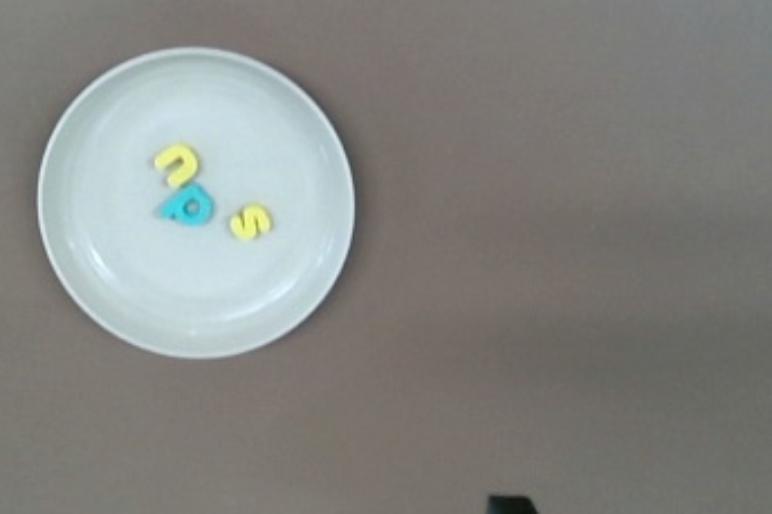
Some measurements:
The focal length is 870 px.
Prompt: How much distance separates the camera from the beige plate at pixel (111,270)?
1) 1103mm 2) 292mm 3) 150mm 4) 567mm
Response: 4)

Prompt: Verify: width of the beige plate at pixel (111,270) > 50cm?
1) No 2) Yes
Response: 1)

